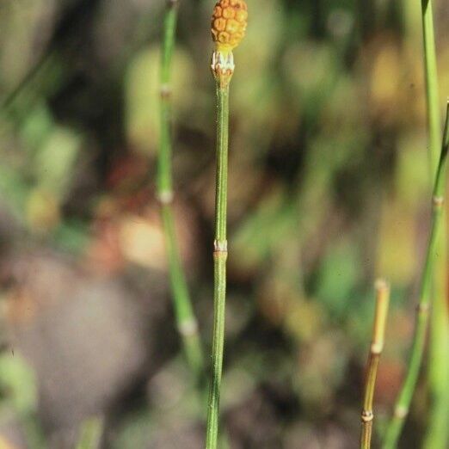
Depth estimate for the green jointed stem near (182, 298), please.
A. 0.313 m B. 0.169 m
A. 0.313 m
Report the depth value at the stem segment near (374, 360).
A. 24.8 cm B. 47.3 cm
A. 24.8 cm
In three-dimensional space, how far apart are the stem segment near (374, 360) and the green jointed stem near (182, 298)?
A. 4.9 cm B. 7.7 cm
B. 7.7 cm
